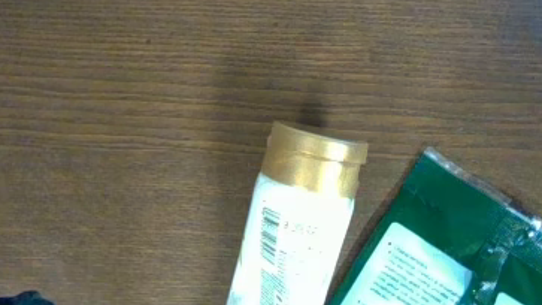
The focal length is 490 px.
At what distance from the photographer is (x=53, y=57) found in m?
0.271

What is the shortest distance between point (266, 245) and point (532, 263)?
150 mm

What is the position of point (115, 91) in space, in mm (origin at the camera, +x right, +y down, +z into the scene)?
(-85, -33, 270)

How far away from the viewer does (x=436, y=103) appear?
26.3cm

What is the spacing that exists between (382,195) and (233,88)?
10.1cm

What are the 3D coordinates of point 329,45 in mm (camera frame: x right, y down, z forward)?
(32, -59, 264)

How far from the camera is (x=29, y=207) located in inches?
10.81

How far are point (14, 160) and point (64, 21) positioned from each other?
81 mm

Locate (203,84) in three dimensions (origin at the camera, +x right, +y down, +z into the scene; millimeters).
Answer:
(-36, -37, 268)

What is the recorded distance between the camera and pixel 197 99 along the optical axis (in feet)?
0.881

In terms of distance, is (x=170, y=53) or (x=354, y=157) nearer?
(x=354, y=157)

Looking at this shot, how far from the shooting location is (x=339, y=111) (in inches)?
10.45

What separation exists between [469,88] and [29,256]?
0.261m

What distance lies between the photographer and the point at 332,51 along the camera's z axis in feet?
0.868

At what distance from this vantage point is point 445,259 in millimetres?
258

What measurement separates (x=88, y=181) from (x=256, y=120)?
0.098m

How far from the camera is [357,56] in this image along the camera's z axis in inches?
10.39

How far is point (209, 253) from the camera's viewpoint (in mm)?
272

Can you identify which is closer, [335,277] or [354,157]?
[354,157]

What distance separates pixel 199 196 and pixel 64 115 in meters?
0.086
